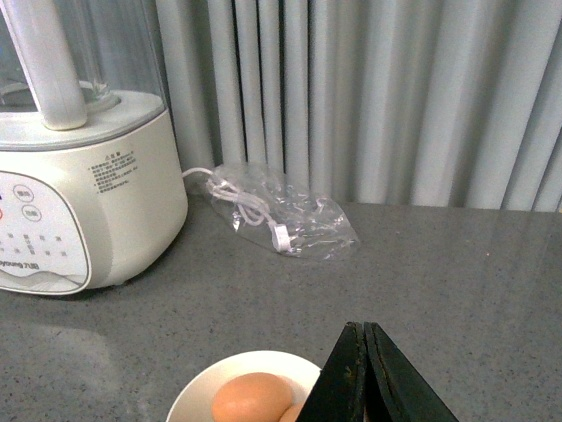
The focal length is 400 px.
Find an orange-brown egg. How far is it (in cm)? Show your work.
Location: (250, 404)
Edge pixels: (212, 414), (291, 393)
Size in the image = √((291 - 212)² + (414 - 393)²) = 82 px
Real size ≈ 5.7 cm
Depth = focal length × real size / size in the image = 400 × 5.7 / 82 = 27.8 cm
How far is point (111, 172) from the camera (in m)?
0.367
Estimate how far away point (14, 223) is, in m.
0.352
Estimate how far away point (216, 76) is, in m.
0.565
